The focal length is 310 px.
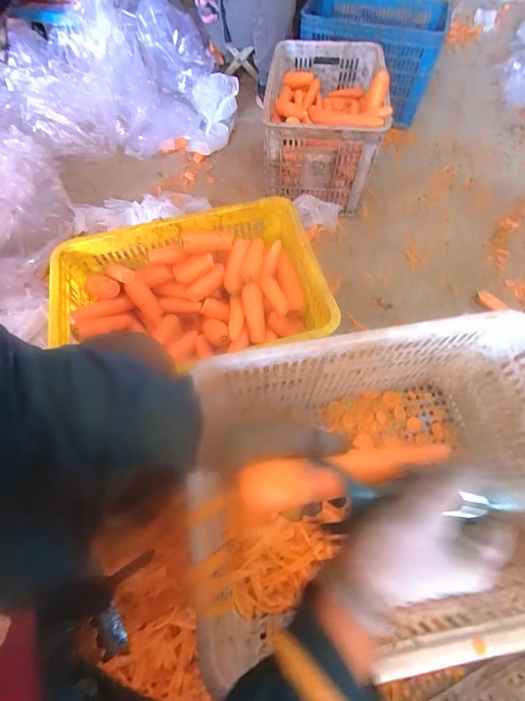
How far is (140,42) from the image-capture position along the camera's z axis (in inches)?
55.29

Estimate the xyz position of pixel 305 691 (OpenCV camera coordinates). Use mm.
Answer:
(25, 197, 182)

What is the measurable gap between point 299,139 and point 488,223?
2.485ft

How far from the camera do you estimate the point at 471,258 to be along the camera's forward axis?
1053 mm

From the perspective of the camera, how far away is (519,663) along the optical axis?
58.5cm

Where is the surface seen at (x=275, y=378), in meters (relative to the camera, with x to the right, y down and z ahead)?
(0.025, 0.055, 0.618)

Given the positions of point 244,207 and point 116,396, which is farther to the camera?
point 244,207

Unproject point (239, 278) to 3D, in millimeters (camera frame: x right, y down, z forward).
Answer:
(-53, -166, 719)

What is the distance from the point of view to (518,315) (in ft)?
1.802

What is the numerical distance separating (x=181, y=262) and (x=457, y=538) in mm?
714

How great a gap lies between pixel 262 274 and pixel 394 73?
1.222m

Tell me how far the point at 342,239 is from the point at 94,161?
1.126 metres

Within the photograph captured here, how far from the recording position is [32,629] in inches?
9.39

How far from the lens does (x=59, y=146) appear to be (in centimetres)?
134.2

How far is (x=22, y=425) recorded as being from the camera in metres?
0.252

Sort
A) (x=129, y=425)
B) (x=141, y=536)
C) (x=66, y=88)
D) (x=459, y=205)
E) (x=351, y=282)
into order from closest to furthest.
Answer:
1. (x=129, y=425)
2. (x=141, y=536)
3. (x=351, y=282)
4. (x=459, y=205)
5. (x=66, y=88)

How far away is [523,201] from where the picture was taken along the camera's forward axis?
1.187 meters

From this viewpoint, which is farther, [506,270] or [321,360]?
[506,270]

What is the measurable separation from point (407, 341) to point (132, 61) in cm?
165.7

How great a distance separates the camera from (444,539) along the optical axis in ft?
0.652

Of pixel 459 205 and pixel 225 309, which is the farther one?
pixel 459 205

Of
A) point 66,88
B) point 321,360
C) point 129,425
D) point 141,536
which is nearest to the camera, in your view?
point 129,425

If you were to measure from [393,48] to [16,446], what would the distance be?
1.728 metres
